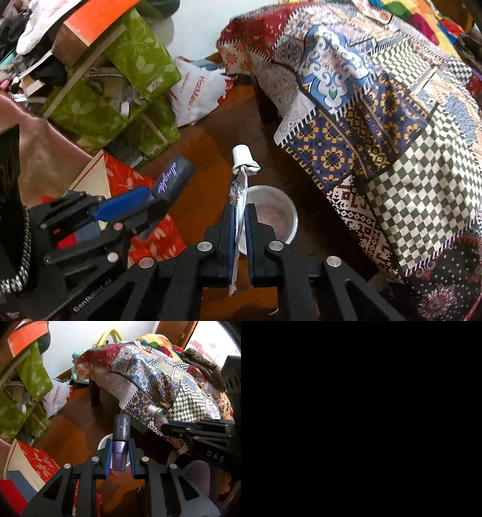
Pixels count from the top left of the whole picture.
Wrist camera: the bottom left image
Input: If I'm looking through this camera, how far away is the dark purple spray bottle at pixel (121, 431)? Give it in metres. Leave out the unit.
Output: 0.124
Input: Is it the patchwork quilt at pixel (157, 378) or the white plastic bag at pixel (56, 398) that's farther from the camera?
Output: white plastic bag
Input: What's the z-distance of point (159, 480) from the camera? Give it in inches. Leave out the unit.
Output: 2.0
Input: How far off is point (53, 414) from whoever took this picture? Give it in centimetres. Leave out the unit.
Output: 62.1
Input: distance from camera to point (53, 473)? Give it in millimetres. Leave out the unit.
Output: 304
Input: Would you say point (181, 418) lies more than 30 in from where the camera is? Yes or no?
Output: no
